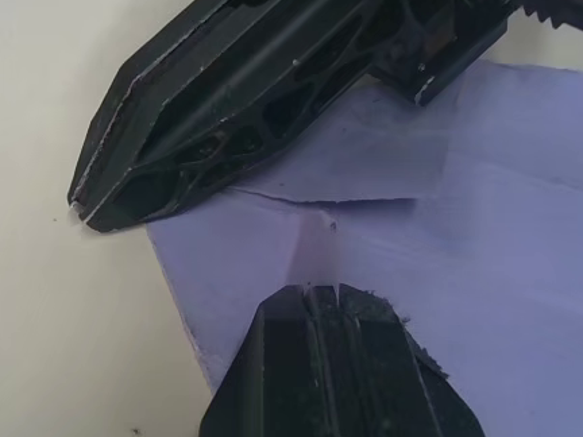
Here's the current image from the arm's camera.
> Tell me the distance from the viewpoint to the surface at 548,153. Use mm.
116 mm.
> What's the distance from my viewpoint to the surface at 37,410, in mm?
86 mm.
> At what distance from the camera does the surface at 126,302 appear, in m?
0.100 m.
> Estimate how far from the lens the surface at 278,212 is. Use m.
0.107 m.
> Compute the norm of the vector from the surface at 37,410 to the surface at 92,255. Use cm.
3.1 cm.
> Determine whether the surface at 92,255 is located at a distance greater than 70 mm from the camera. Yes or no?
Yes.
